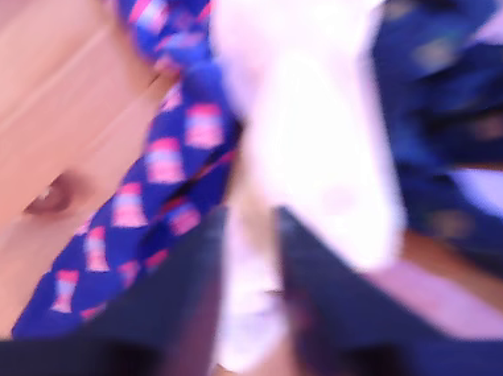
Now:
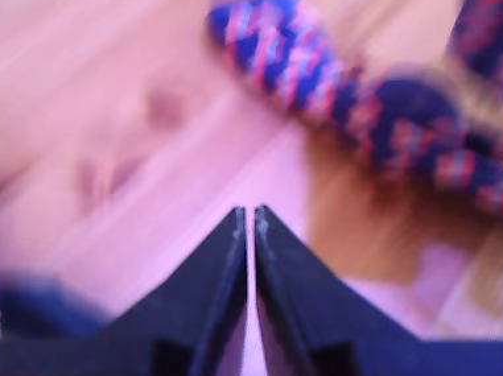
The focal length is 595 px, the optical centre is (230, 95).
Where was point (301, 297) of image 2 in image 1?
on the gripper
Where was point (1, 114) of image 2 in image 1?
out of view
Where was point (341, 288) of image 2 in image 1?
on the gripper
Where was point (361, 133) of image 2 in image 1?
out of view
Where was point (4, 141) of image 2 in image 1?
out of view
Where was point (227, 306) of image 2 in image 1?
on the gripper
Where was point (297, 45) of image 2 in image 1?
out of view
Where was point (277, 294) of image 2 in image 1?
on the gripper
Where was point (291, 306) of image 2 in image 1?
on the gripper
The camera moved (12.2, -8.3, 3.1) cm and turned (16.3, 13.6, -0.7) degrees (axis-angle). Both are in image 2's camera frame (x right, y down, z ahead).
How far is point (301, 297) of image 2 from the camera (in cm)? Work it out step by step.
Match in image 1: it moves with the camera, so can't triangulate
Depth ≈ 9.0 cm
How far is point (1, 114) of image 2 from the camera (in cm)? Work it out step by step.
Match in image 1: out of view, so can't triangulate
Depth ≈ 38.7 cm
